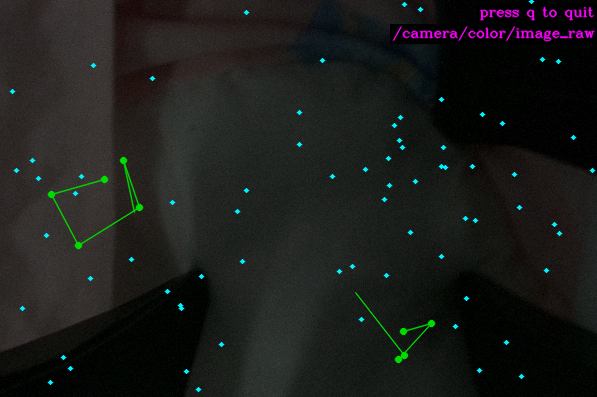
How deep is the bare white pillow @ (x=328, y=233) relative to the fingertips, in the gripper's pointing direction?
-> 0.5 centimeters
